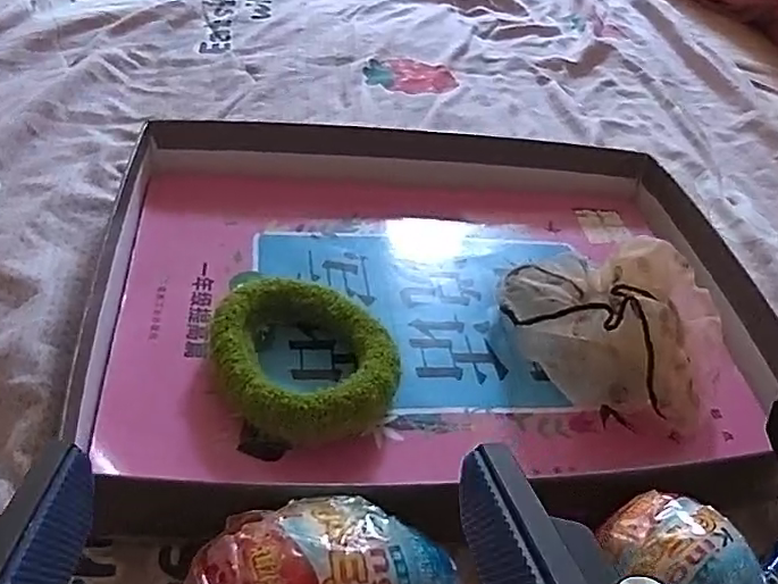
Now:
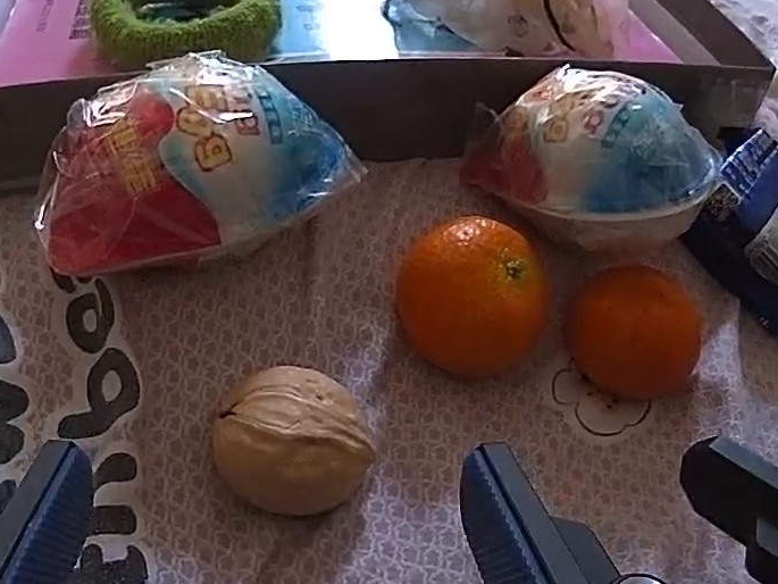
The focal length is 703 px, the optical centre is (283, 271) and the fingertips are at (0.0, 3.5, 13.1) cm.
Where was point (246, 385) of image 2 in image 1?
out of view
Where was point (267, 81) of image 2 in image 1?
[399, 534]
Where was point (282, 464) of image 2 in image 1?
out of view
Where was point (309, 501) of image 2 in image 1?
out of view
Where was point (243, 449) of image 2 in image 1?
out of view
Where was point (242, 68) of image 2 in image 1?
[379, 521]
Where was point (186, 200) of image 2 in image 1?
out of view
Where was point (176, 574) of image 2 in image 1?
out of view
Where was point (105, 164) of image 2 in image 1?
out of view
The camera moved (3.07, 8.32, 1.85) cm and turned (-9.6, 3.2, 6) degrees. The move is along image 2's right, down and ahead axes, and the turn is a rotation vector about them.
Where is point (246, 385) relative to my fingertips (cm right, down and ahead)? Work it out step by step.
Match in image 1: out of view, so can't triangulate
Depth ≈ 14.9 cm
Right of the camera = (x − centre x) × depth / focal length = (246 − 283) × 14.9 / 703 = -0.8 cm
Down from the camera = (y − centre y) × depth / focal length = (385 − 271) × 14.9 / 703 = 2.4 cm
Offset = (right, down, depth) − fingertips = (-0.8, 2.4, 14.9) − (0.0, 3.5, 13.1) = (-0.8, -1.1, 1.8) cm
Between the fingers? no
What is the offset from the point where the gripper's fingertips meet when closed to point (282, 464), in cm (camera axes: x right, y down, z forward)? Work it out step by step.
Match in image 1: out of view, so can't triangulate
Depth ≈ 13.7 cm
Right of the camera = (x − centre x) × depth / focal length = (282 − 283) × 13.7 / 703 = 0.0 cm
Down from the camera = (y − centre y) × depth / focal length = (464 − 271) × 13.7 / 703 = 3.8 cm
Offset = (right, down, depth) − fingertips = (0.0, 3.8, 13.7) − (0.0, 3.5, 13.1) = (0.0, 0.3, 0.6) cm
Between the fingers? maybe
